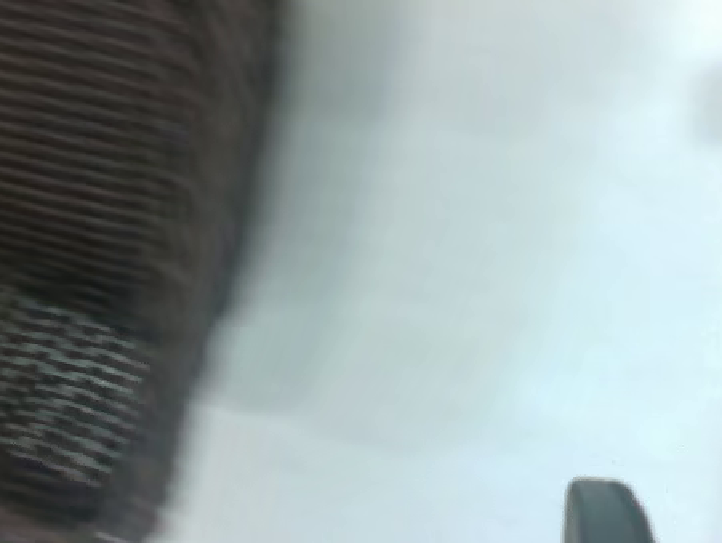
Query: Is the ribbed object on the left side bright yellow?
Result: No, it's dark brown.
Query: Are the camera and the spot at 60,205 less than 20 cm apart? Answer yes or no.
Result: no
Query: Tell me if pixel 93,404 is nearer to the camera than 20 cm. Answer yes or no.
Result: no
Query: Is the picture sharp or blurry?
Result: The picture is blurry, with soft edges and little fine detail.
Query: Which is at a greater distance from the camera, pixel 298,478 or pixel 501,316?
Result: It would be pixel 298,478.
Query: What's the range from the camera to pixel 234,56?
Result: It's 27.3 cm away.
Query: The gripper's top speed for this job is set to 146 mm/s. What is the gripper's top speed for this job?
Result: The gripper's top speed for this job is 146 mm/s.
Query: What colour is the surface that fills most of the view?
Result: White, with a pale bluish tint.
